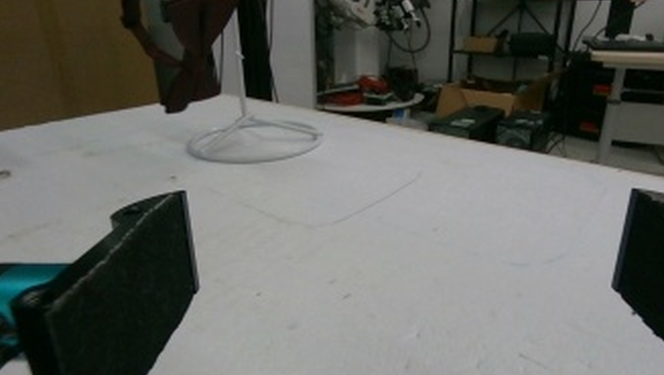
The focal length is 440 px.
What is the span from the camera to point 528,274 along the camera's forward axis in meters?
0.230

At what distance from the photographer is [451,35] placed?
10.299 ft

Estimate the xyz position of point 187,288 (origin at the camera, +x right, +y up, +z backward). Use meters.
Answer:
(-0.031, -0.022, -0.096)

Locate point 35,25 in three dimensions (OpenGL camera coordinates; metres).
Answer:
(-0.927, 0.510, -1.433)

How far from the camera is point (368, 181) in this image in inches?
14.23

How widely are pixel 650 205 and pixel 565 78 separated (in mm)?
2816

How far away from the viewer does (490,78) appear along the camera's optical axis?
3.094 metres

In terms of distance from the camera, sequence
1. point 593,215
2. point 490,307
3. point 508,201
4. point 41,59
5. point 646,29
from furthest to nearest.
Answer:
point 646,29 → point 41,59 → point 508,201 → point 593,215 → point 490,307

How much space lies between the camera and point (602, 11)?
256.5 centimetres

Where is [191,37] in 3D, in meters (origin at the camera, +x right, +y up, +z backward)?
(-0.117, 0.127, -0.379)

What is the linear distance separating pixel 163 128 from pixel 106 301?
0.506 meters

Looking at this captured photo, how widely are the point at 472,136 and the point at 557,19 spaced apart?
1.622 m

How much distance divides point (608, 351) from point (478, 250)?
89 millimetres

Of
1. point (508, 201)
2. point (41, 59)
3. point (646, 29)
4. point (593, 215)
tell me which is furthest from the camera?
point (646, 29)

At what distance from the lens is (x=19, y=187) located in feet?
1.230

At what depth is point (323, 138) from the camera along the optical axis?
0.476m

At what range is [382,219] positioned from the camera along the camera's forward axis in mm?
296

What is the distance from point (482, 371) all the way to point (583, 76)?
8.930ft

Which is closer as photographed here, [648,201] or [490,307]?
[648,201]

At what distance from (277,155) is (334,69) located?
2.859 meters

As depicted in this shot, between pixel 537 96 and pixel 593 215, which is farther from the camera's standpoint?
pixel 537 96

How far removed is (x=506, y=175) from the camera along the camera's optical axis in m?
0.363

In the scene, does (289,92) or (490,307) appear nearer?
(490,307)
